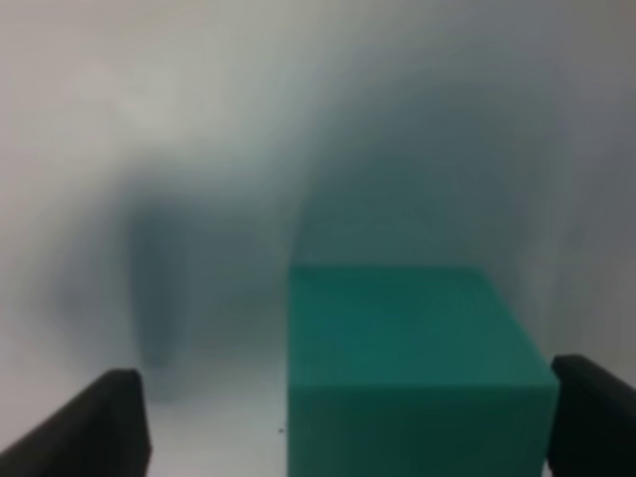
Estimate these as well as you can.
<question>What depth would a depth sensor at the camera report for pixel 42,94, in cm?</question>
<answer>~11.7 centimeters</answer>
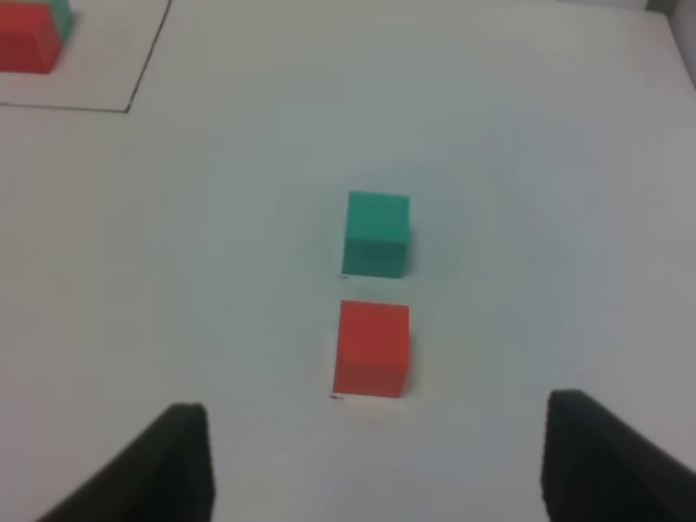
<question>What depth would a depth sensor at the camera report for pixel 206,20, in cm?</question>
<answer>~61.7 centimeters</answer>
